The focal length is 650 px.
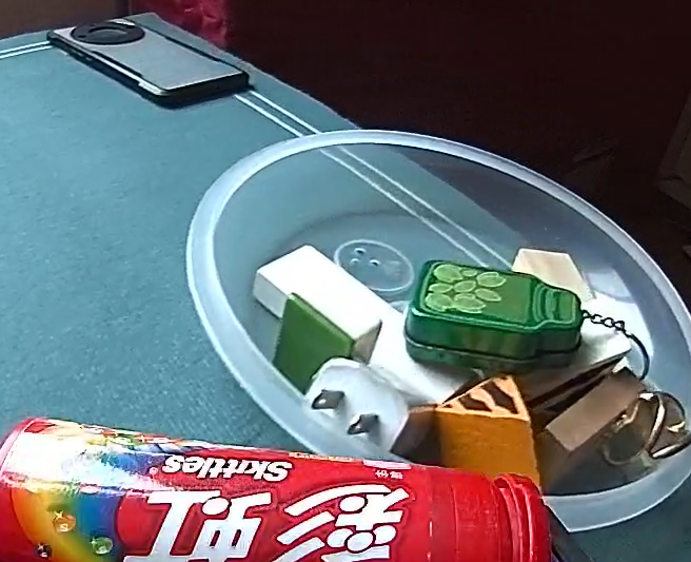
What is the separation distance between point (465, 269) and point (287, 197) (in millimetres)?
97

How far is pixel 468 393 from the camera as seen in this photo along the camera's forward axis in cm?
21.6

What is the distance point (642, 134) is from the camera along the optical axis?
146.3 cm

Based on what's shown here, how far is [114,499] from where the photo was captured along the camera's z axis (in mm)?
86

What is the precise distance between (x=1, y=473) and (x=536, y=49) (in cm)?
89.4

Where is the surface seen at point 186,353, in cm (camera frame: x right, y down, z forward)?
(-5.8, 2.7, 23.4)

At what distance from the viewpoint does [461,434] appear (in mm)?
198

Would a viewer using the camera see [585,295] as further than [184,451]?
Yes

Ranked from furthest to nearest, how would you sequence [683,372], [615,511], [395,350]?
1. [683,372]
2. [395,350]
3. [615,511]

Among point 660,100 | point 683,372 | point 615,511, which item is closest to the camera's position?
point 615,511

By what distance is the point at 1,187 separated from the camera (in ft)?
0.948

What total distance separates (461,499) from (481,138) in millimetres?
810

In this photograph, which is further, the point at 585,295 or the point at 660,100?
the point at 660,100

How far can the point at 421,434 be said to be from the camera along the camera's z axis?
0.654 ft

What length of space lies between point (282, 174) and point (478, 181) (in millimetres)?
116

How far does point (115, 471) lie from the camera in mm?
90

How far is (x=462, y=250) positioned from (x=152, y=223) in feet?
0.507

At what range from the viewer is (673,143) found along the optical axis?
6.011 feet

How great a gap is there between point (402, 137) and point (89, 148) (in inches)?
6.71

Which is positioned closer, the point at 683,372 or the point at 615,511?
the point at 615,511

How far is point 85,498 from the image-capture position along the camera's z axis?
0.282 feet

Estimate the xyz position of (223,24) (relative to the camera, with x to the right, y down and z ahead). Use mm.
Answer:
(-92, -207, 487)

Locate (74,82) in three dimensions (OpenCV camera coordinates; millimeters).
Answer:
(-178, -136, 395)
